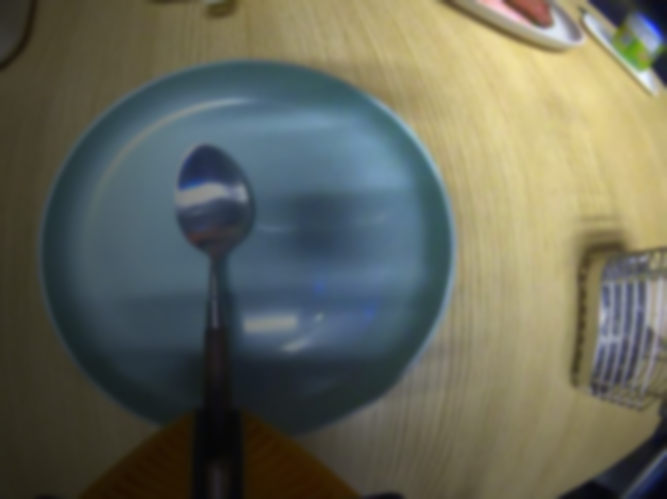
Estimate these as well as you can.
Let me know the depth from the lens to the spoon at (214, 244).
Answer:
17.0 cm
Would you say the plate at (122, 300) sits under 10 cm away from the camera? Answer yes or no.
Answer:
No
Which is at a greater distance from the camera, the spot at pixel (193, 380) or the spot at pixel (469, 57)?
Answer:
The spot at pixel (469, 57)
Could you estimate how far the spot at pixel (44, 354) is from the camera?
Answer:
16.3 cm
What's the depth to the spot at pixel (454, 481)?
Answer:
18.0 cm
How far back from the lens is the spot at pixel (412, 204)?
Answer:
17.5 cm
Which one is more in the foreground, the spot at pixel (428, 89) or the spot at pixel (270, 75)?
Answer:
The spot at pixel (270, 75)
